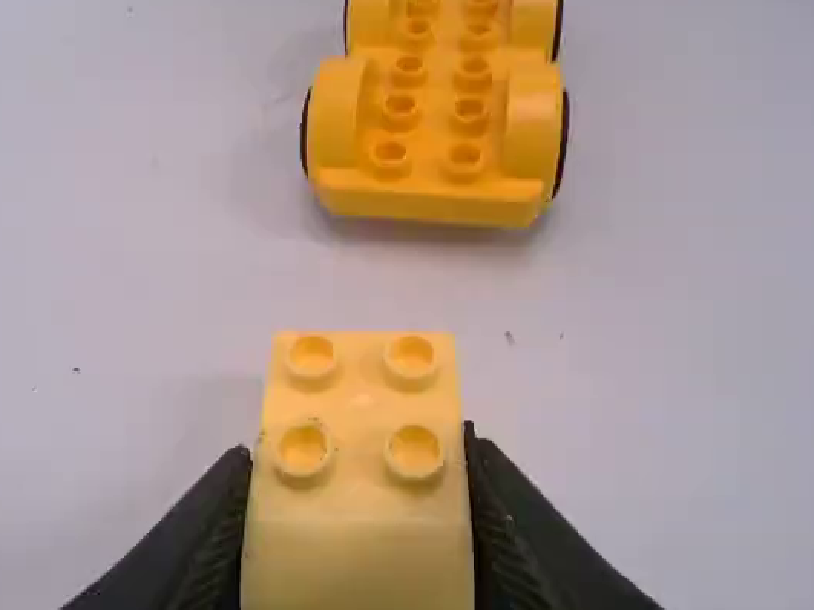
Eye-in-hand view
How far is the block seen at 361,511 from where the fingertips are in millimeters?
Approx. 11 mm.
